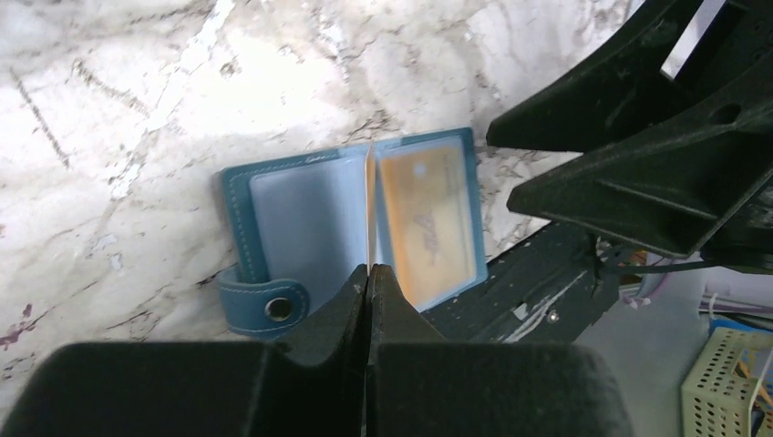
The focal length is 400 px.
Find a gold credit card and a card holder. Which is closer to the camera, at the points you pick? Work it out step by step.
Gold credit card: pixel (422, 175), depth ≈ 22.2 cm
Card holder: pixel (302, 199), depth ≈ 17.8 cm
Depths: 17.8 < 22.2
Answer: card holder
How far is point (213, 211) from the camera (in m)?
0.16
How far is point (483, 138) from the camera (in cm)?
26.7
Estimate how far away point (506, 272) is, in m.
0.30
